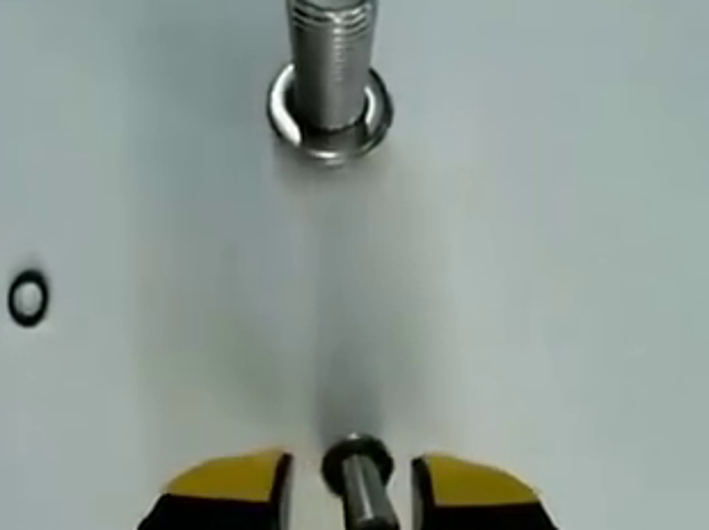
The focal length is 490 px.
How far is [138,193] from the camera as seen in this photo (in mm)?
145

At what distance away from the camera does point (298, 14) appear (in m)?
0.09

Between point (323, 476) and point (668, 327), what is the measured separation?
127 millimetres

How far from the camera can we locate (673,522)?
13.2cm

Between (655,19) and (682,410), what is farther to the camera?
(655,19)

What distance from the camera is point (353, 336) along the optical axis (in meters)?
0.14

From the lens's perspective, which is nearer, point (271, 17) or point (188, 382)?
point (188, 382)

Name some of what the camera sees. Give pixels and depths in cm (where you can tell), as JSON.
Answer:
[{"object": "large bolt", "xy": [332, 65], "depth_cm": 10.4}, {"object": "small bolt", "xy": [360, 496]}]

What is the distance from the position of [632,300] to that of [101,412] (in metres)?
0.18

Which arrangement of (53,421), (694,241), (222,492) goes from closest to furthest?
(222,492)
(53,421)
(694,241)

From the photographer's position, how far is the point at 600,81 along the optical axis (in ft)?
0.54

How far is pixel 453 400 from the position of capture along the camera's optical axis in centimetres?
13.8

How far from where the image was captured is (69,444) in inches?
5.02

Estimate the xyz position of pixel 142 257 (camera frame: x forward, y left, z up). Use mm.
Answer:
(141, 66, 2)

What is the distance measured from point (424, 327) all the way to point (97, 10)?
0.578 ft

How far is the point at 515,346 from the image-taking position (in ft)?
0.47

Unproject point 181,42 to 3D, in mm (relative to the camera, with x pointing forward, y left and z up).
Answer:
(156, 63, 82)

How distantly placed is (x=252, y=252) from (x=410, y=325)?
0.169ft
